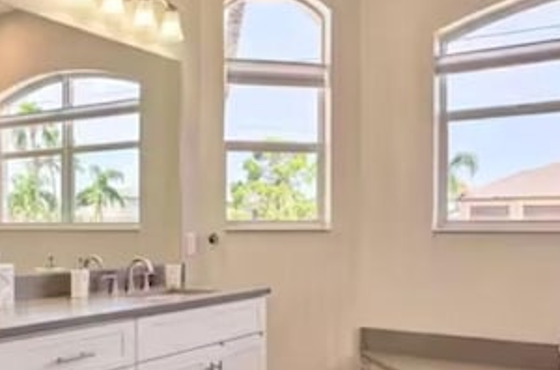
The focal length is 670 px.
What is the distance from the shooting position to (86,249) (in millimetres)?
2969

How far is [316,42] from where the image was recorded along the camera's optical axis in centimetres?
401

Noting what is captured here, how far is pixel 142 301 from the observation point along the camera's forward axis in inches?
103

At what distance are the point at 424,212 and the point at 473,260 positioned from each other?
37cm

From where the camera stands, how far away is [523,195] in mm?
3627

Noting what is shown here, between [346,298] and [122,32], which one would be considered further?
[346,298]

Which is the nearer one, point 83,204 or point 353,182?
point 83,204

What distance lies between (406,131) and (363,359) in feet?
4.39

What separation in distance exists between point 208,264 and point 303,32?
1490mm

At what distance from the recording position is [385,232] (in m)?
3.90

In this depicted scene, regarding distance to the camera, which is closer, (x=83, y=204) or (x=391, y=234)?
(x=83, y=204)

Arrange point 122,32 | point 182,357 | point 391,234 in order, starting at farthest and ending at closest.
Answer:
point 391,234
point 122,32
point 182,357

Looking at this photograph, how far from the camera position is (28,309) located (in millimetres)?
2364

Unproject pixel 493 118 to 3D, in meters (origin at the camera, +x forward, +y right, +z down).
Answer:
(3.74, 1.18, -0.36)

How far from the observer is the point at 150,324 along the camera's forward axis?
8.10ft

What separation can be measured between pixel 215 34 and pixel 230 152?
667mm

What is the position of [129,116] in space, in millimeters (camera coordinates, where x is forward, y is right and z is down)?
(3218, -733, -330)

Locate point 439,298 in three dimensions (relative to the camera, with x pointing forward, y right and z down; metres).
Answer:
(3.74, 0.89, 0.63)

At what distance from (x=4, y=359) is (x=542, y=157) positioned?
2857mm

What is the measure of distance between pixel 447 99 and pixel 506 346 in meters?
1.39

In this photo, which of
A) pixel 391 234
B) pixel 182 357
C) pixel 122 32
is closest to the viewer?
pixel 182 357

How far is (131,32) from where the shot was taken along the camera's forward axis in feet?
10.7

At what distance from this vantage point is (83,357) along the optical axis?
7.09 ft
